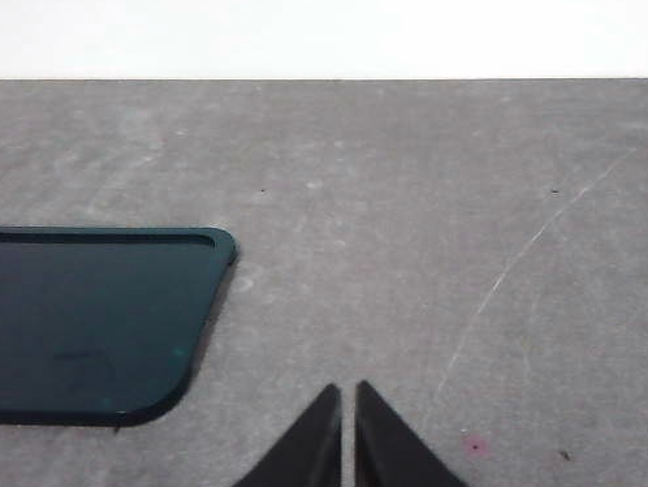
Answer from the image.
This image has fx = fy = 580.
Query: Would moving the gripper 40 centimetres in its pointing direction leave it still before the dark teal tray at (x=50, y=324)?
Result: no
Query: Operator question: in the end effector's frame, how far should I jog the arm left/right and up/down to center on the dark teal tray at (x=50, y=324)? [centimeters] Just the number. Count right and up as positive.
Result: -16.0, -7.5
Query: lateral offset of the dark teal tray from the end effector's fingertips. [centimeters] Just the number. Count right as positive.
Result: -16.0
